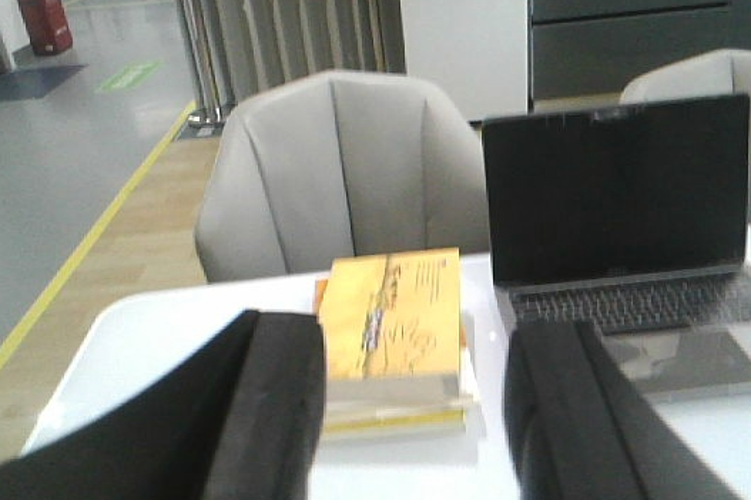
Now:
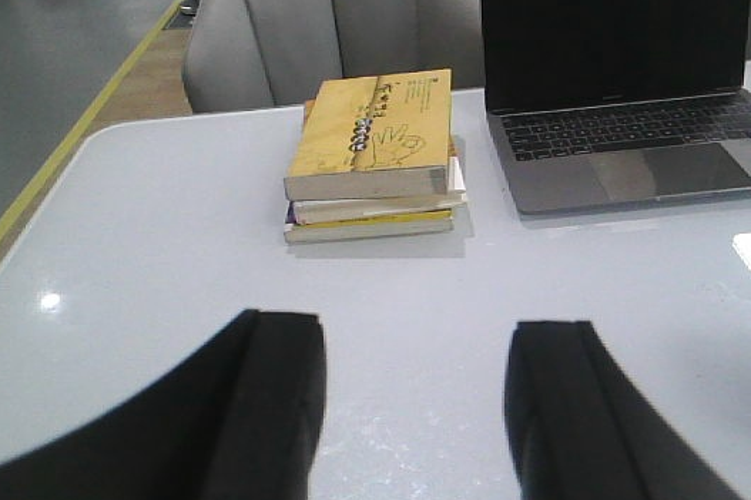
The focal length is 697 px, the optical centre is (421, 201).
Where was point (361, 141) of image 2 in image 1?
[372, 339]
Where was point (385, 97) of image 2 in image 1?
[395, 283]
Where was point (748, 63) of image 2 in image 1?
[750, 231]
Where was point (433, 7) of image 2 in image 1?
[439, 164]
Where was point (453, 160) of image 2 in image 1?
[464, 353]
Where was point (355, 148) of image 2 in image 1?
[367, 347]
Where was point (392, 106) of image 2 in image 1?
[402, 294]
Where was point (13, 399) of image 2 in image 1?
out of view
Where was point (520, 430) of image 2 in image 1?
on the gripper
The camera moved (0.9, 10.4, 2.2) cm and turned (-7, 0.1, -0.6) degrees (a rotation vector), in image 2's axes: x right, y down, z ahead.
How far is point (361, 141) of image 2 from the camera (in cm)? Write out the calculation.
Match in image 1: (372, 339)
Lens distortion: small
Corrected for the turn = (372, 339) rotated by (7, -0.1, 0.6) degrees = (371, 252)
Shift in y = 252 - 141 = 111 px
Pixels from centre = 252 - 201 = 51 px
Depth = (focal length * move down - pixels from centre * move ahead) / shift = (697 * 10.4 - 51 * 2.2) / 111 = (7248.8 - 112.2) / 111 = 7136.6 / 111 = 64.3 cm
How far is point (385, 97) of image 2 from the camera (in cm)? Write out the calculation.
Match in image 1: (395, 283)
Lens distortion: small
Corrected for the turn = (395, 283) rotated by (7, -0.1, 0.6) degrees = (394, 197)
Shift in y = 197 - 97 = 100 px
Pixels from centre = 197 - 201 = -4 px
Depth = (focal length * move down - pixels from centre * move ahead) / shift = (697 * 10.4 - (-4) * 2.2) / 100 = (7248.8 - (-8.8)) / 100 = 7257.6 / 100 = 72.6 cm
